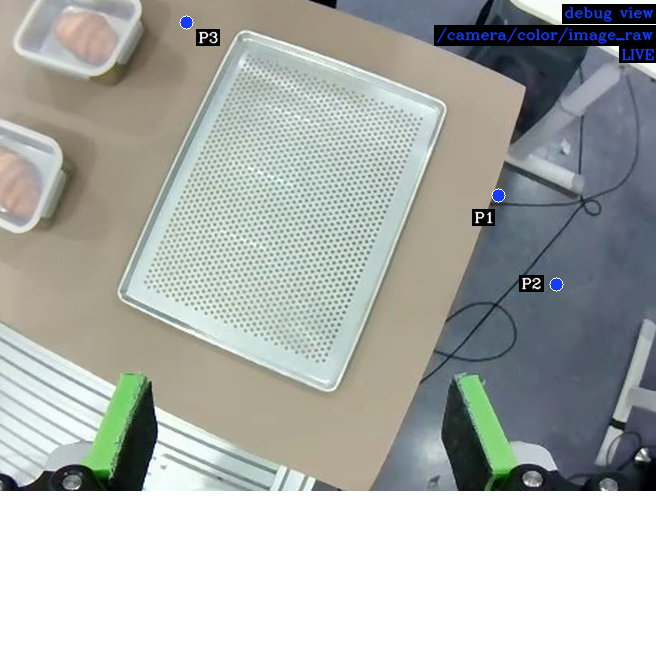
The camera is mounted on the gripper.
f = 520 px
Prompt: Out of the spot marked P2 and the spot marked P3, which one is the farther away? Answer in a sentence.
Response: Of the spot marked P2 and the spot marked P3, the one farther from the camera is the spot marked P2.

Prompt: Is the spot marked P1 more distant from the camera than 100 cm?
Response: Yes.

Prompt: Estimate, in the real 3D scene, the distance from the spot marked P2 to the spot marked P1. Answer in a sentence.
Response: The straight-line distance between the spot marked P2 and the spot marked P1 is 34.2 cm.

